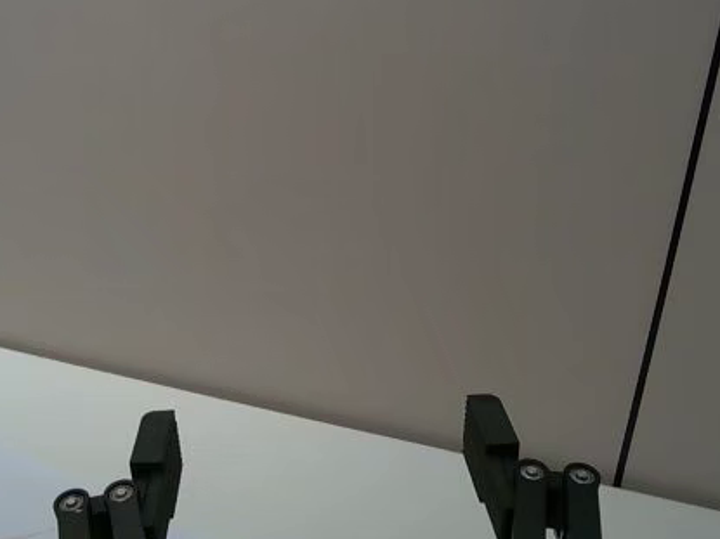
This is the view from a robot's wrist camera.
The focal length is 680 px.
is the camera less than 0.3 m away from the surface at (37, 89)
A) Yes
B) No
B
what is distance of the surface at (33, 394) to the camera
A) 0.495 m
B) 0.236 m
A
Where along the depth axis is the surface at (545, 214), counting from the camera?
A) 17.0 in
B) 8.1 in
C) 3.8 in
A
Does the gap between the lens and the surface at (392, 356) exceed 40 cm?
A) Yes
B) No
A
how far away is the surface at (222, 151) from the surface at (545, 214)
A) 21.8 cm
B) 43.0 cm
A
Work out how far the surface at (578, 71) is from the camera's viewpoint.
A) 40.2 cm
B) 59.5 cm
A
